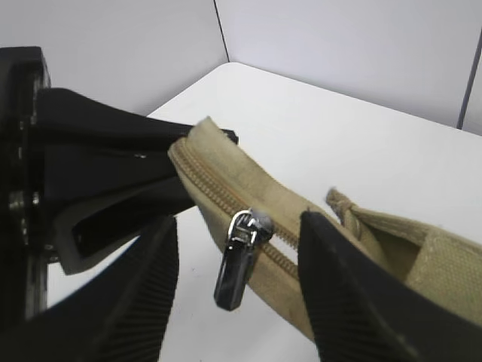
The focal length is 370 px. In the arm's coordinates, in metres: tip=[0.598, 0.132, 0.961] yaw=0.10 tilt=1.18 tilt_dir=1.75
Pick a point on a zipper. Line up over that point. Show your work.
Zipper: pixel (218, 192)
Going straight down, the gripper lands at: (240, 248)
Gap right in the image ≈ -0.005 m
Gap up in the image ≈ 0.017 m
Image right, in the arm's axes = (cos(yaw), sin(yaw)) = (cos(0.10), sin(0.10)) = (0.995, 0.100)
Image up, in the arm's axes = (-sin(yaw), cos(yaw)) = (-0.100, 0.995)
Move = gap right · image right + gap up · image up = -0.005 · (0.995, 0.100) + 0.017 · (-0.100, 0.995) = (-0.007, 0.016) m
New position = tip + move = (0.598, 0.132) + (-0.007, 0.016) = (0.591, 0.148) m
Distance to move = √((-0.007)² + 0.016²) = 0.017 m
Already lined up (within 0.02 m)? 0.017 < 0.02, so yes
